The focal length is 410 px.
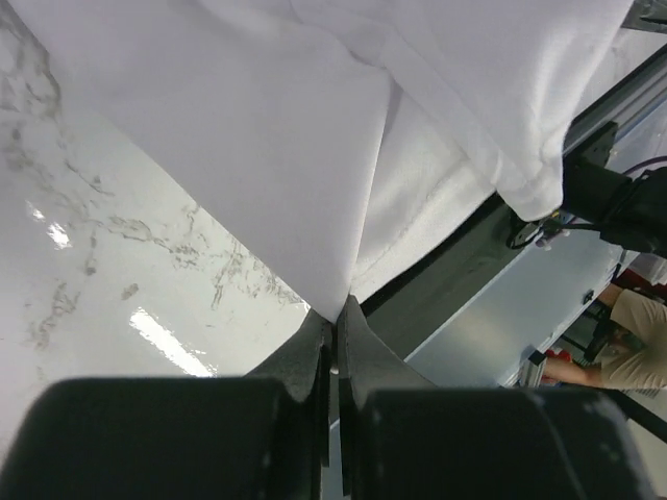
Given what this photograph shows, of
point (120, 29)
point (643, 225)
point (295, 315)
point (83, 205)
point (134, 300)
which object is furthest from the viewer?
point (643, 225)

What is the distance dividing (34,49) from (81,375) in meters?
0.168

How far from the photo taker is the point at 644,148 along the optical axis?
2.086 ft

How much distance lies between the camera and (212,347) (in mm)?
279

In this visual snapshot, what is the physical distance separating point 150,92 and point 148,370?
0.172 metres

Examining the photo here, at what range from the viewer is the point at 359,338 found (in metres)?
0.100

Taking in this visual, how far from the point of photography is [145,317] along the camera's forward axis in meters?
0.234

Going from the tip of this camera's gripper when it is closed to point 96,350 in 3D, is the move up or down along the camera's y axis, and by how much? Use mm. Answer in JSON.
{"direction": "down", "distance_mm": 36}

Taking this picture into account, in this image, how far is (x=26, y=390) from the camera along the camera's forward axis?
0.211 metres

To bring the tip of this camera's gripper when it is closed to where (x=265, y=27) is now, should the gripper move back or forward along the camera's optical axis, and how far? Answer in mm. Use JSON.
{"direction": "forward", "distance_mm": 22}

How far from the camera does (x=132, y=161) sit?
7.44 inches

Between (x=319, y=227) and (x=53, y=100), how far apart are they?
118 mm

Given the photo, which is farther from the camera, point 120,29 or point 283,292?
point 283,292

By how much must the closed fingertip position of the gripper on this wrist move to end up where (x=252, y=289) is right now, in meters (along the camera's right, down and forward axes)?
(-0.057, 0.007, 0.127)

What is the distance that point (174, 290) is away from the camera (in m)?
0.238

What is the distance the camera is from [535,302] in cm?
67.5

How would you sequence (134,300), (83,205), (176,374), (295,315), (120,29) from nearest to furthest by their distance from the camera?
1. (120,29)
2. (83,205)
3. (134,300)
4. (176,374)
5. (295,315)

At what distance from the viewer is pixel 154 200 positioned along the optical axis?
20.4cm

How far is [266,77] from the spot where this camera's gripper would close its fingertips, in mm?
97

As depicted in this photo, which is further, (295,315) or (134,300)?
(295,315)

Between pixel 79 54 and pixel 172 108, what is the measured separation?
3.6 cm

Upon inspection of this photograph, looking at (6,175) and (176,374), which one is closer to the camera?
(6,175)

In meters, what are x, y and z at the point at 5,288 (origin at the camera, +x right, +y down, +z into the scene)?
(-0.150, 0.016, 0.182)

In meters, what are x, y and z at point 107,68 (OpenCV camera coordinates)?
(-0.090, -0.071, 0.157)

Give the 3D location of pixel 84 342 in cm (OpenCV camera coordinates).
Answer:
(-13.8, 4.9, 21.9)

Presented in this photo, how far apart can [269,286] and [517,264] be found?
0.385 metres

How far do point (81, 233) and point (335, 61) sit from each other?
140 mm
